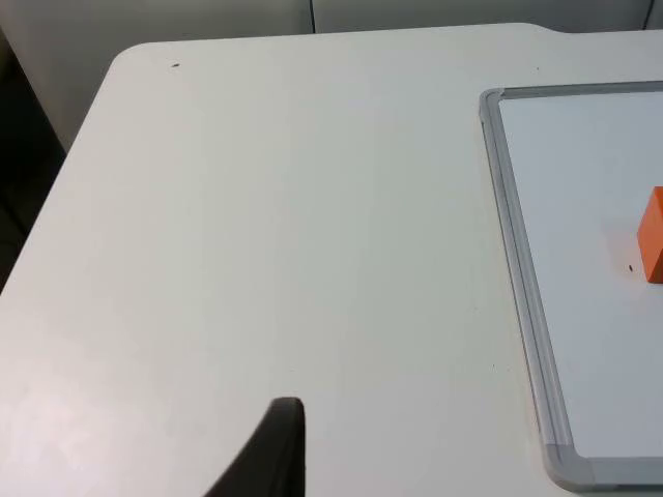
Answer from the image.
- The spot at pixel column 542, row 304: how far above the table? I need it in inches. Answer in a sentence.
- It's 0.0 in up.
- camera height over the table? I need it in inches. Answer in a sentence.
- It's 15.2 in up.
